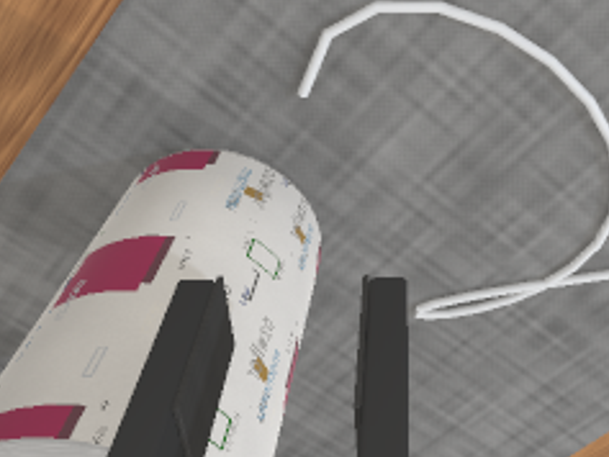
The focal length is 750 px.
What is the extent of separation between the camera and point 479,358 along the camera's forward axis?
0.906 feet

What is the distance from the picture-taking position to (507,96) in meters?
0.216

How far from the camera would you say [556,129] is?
219mm

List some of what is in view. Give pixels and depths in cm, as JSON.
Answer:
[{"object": "can", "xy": [91, 370], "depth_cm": 16.1}]

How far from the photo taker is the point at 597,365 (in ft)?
0.884
